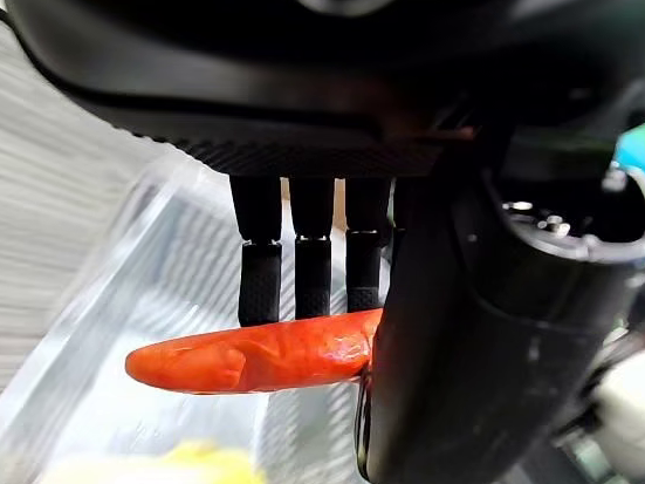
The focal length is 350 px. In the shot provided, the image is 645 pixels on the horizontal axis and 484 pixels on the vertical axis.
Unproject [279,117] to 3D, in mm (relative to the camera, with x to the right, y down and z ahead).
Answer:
(-6, -19, 56)

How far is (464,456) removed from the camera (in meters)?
0.07

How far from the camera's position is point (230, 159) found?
0.283 feet

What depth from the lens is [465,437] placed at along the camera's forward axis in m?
0.06

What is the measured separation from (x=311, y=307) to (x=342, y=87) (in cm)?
12.3

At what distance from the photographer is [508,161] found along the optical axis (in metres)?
0.05

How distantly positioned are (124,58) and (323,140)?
0.097 feet

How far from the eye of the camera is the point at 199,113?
57 mm

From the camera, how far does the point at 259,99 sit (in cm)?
5.4

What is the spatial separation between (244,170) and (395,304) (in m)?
0.05

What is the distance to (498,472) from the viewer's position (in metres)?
0.07

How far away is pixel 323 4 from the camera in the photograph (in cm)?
4.3

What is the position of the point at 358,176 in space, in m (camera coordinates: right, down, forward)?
(0.010, -0.017, 0.092)

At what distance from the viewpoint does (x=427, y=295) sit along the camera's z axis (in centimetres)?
6.0

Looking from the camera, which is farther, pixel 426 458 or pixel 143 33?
pixel 426 458

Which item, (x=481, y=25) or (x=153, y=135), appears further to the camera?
(x=153, y=135)

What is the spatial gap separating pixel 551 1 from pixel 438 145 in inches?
0.98

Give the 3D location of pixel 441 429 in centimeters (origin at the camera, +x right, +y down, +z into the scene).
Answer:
(2.3, 3.6, 6.4)

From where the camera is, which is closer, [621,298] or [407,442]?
[621,298]

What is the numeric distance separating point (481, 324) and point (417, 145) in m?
0.03

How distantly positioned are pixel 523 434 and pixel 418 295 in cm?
3.2
